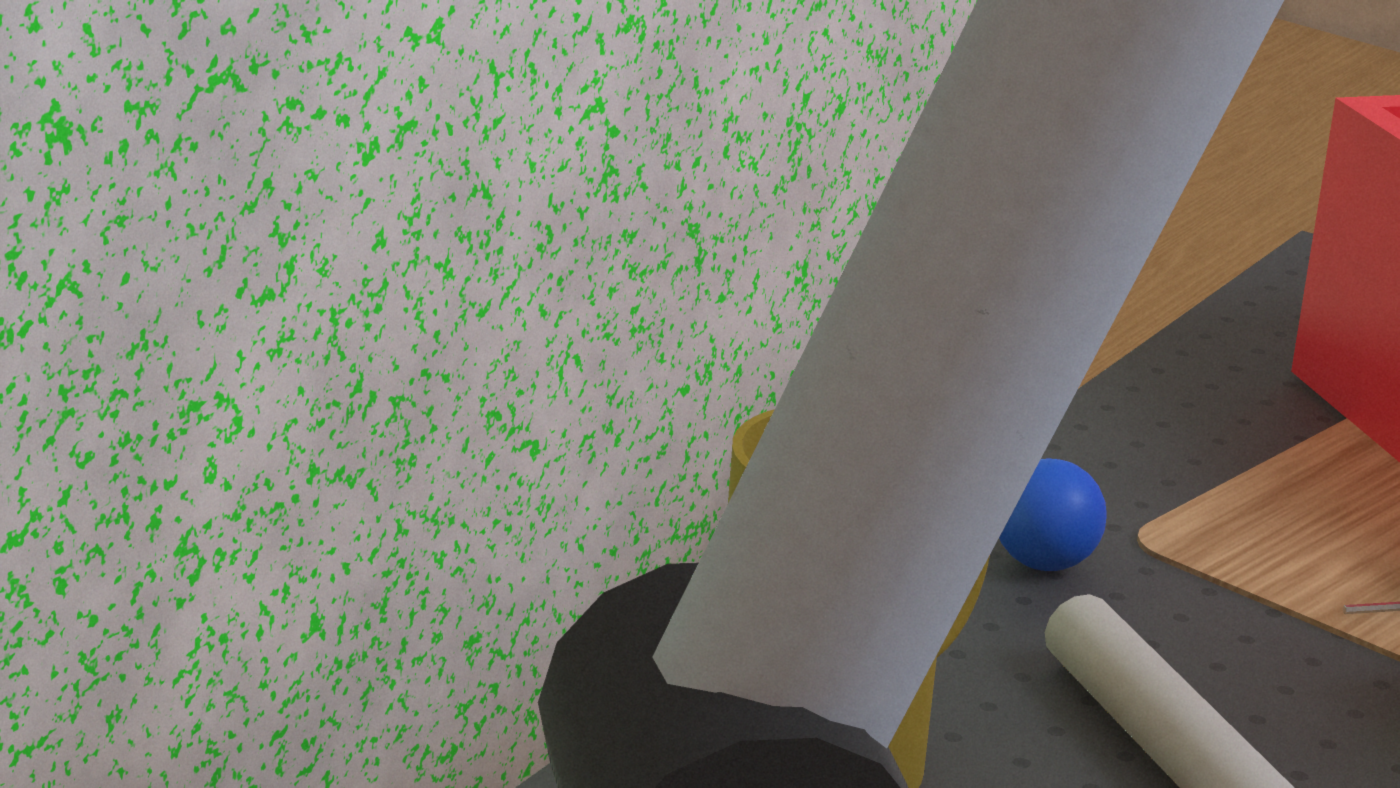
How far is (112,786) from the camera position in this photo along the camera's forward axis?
1007 mm

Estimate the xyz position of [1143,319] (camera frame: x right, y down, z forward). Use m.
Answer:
(0.519, -0.087, 3.349)

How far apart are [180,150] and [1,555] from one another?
145mm

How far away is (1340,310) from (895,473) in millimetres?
653

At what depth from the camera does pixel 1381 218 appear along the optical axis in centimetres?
112.0

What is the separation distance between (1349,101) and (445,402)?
1.245 ft

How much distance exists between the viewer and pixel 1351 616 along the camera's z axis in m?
0.999

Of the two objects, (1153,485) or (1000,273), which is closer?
(1000,273)

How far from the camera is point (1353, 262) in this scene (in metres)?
1.143

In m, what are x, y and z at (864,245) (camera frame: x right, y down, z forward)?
(0.032, -0.028, 0.549)

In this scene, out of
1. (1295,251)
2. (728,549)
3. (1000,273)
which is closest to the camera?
(1000,273)

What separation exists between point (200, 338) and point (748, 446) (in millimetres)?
223

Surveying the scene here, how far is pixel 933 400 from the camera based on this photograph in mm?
537

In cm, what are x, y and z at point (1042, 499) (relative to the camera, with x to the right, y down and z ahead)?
(11.9, 3.7, 99.9)

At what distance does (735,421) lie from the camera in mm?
1331

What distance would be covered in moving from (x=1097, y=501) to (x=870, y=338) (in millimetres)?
478

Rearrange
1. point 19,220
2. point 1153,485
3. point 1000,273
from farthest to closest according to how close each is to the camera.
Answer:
1. point 1153,485
2. point 19,220
3. point 1000,273

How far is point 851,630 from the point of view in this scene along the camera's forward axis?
55.3 centimetres

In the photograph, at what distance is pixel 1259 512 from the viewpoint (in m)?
1.070

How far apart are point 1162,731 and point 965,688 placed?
3.09 inches

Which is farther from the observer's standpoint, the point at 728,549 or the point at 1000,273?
the point at 728,549

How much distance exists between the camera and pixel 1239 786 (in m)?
0.851
